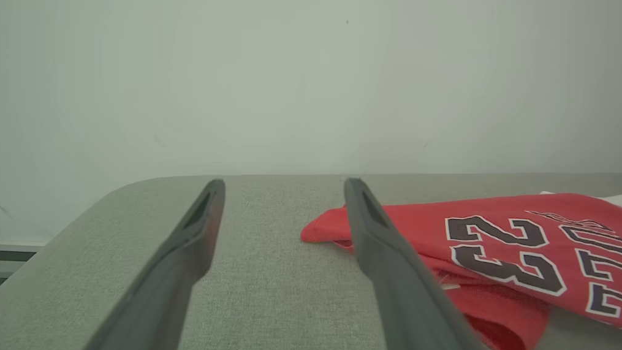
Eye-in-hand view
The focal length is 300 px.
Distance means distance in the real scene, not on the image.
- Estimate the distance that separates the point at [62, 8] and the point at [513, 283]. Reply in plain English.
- Just about 81.9 centimetres.
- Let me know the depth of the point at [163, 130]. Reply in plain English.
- 62.6 centimetres or so.
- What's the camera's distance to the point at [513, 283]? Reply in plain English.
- Depth: 24.5 centimetres.
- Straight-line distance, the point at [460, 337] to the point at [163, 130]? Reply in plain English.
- 67.9 centimetres or so.
